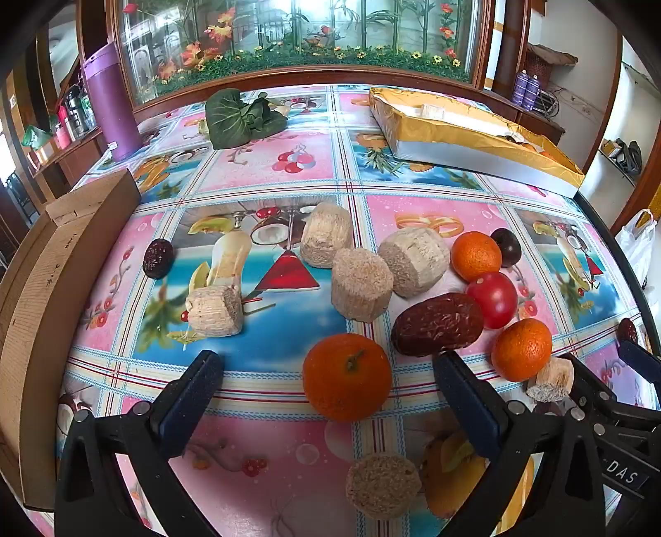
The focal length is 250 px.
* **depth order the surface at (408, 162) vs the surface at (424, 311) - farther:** The surface at (408, 162).
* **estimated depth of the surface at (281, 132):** 271 millimeters.
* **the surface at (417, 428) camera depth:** 93 millimeters.
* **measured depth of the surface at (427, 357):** 114 millimeters.
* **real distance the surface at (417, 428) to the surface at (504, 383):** 55 millimeters.
